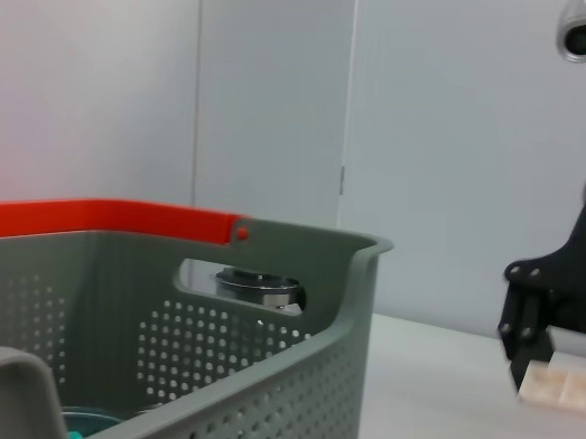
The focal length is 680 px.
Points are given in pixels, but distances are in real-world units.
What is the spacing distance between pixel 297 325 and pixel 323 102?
519mm

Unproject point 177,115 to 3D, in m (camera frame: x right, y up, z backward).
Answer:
(-0.111, 0.100, -0.654)

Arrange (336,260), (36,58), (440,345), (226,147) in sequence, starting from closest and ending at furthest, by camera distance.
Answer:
(336,260)
(36,58)
(226,147)
(440,345)

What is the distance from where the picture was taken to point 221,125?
0.72 m

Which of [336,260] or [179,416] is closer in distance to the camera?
[179,416]

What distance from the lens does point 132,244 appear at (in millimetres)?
517

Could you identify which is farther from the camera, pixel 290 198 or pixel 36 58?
pixel 290 198

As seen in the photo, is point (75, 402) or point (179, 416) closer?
point (179, 416)

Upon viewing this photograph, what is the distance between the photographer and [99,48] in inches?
21.98

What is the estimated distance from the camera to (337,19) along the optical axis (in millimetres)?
935

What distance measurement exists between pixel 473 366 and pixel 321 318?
41.1cm

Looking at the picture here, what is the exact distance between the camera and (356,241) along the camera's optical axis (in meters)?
0.43

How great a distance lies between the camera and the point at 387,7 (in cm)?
96.5

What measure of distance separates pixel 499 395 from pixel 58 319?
454mm

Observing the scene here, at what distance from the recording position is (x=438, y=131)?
94.1 centimetres

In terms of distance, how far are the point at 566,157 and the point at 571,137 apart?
0.03 meters

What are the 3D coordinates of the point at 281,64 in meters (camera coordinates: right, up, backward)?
(-0.013, 0.185, -0.817)

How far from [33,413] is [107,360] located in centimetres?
35.1

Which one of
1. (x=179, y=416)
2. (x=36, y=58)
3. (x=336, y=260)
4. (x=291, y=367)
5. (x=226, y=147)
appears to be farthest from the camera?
(x=226, y=147)

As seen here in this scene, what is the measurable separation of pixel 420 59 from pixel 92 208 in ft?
1.91

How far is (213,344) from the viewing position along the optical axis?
1.632 ft

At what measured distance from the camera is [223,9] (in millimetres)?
700

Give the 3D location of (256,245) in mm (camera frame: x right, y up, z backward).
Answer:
(-26, -18, -476)
